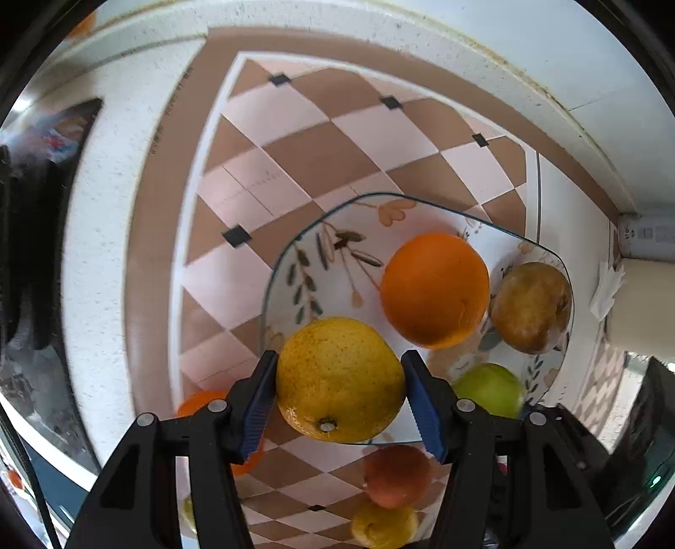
Q: Quick one: the yellow citrus fruit near (339, 379) or the patterned plate near (295, 262), which is farther out from the camera? Use a full sentence.
A: Checking the patterned plate near (295, 262) against the yellow citrus fruit near (339, 379), the farther from the camera turns out to be the patterned plate.
Q: Please report the distance between the lens and the point at (125, 251). Use a full sentence.
A: The camera is separated from the point at (125, 251) by 13.6 cm.
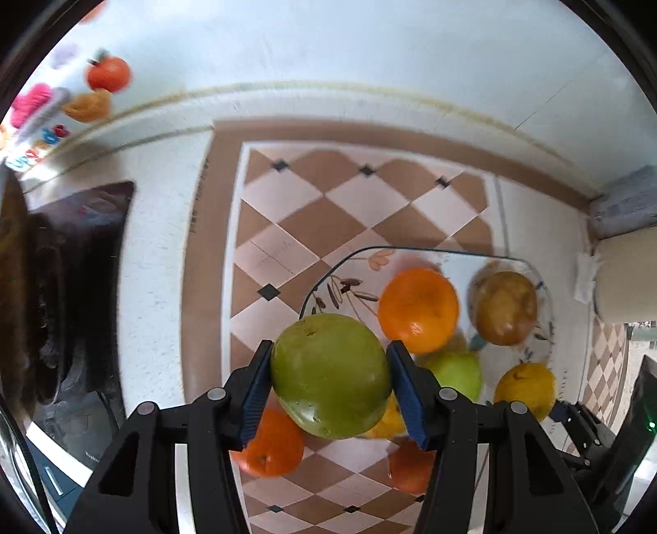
Q: Quick one: the green apple near (331, 376) or the point at (341, 186), which is farther out from the camera? Use a full sentence.
A: Checking the point at (341, 186) against the green apple near (331, 376), the farther from the camera turns out to be the point at (341, 186).
Q: Please report the distance between the lens and the point at (318, 308). Use a full sentence.
A: The camera is separated from the point at (318, 308) by 19.3 cm.
